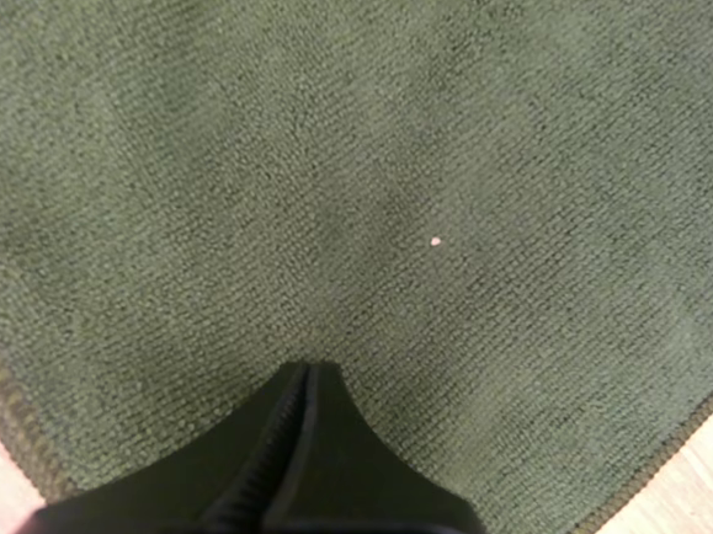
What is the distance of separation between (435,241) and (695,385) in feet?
0.35

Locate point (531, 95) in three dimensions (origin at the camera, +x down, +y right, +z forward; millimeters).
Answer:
(-60, 61, 166)

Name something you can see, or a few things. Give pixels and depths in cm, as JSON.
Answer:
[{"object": "towel", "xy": [330, 156], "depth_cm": 15.7}]

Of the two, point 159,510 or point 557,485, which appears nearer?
point 159,510

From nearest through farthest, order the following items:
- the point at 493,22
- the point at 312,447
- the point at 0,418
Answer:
the point at 312,447
the point at 0,418
the point at 493,22

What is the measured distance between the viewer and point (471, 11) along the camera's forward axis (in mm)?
154

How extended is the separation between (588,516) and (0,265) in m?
0.20

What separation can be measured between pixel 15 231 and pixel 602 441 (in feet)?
0.66

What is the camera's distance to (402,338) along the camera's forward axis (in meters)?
0.16

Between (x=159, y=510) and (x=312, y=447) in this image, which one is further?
(x=312, y=447)

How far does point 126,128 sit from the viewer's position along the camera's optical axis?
148 millimetres

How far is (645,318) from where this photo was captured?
17.0 centimetres

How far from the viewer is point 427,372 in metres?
0.16

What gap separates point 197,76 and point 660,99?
16.2 centimetres

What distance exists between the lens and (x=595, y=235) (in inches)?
6.63

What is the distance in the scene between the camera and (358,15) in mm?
157

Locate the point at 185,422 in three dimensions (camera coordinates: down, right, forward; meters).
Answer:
(0.048, -0.052, 0.147)

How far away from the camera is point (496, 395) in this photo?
0.16m
